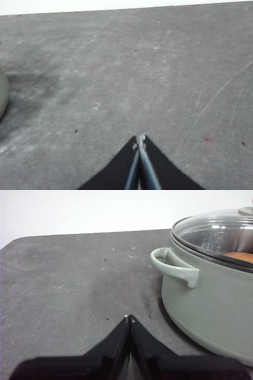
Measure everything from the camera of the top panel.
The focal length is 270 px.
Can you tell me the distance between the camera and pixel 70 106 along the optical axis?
38.8cm

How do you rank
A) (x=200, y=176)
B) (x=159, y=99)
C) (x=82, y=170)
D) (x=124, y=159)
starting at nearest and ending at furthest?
(x=124, y=159) < (x=200, y=176) < (x=82, y=170) < (x=159, y=99)

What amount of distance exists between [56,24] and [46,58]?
0.722 ft

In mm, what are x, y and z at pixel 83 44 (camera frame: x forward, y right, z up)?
(585, -91, 111)

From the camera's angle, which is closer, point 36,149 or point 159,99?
point 36,149

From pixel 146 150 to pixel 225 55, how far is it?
38.9 centimetres

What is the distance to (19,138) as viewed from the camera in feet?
1.134

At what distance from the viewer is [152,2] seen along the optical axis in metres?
0.746

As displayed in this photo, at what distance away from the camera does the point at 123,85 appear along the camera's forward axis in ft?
1.365

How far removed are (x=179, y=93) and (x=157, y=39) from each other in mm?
211

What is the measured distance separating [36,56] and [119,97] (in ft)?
0.830

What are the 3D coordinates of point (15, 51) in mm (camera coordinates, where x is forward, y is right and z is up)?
(598, -240, 96)

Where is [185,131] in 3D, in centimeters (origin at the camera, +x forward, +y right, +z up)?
(31.1, 6.9, -4.3)

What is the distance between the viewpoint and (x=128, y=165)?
0.317 ft

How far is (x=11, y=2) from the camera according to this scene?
842mm

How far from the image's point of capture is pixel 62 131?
13.55 inches

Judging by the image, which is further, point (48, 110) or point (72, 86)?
point (72, 86)

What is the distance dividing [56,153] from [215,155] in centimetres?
17.6

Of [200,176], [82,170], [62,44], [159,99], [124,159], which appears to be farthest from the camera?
[62,44]

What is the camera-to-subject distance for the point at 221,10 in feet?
2.128

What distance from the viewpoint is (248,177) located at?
249mm

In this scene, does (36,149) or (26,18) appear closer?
(36,149)
